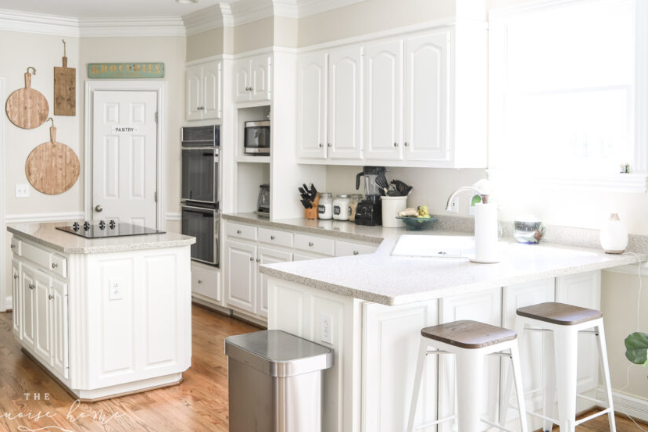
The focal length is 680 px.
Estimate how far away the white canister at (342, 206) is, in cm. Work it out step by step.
Edge pixels: (342, 194), (342, 221)
True size ≈ 20.6 cm
Size in the image = 221 − 194 = 27 px
Distance from the camera = focal length × true size ÷ size in the image = 680 × 20.6 ÷ 27 = 518.8 cm
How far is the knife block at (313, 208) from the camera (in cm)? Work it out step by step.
Edge pixels: (317, 192), (315, 220)
True size ≈ 21.9 cm
Size in the image = √((317 − 315)² + (220 − 192)²) = 28 px
Distance from the camera = focal length × true size ÷ size in the image = 680 × 21.9 ÷ 28 = 531.9 cm
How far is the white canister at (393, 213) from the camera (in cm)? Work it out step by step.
Edge pixels: (394, 196), (394, 228)
True size ≈ 22.6 cm
Size in the image = 228 − 196 = 32 px
Distance from the camera = focal length × true size ÷ size in the image = 680 × 22.6 ÷ 32 = 480.3 cm
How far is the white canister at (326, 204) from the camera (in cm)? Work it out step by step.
Edge pixels: (325, 192), (324, 220)
True size ≈ 21.8 cm
Size in the image = √((325 − 324)² + (220 − 192)²) = 28 px
Distance from the camera = focal length × true size ÷ size in the image = 680 × 21.8 ÷ 28 = 529.4 cm
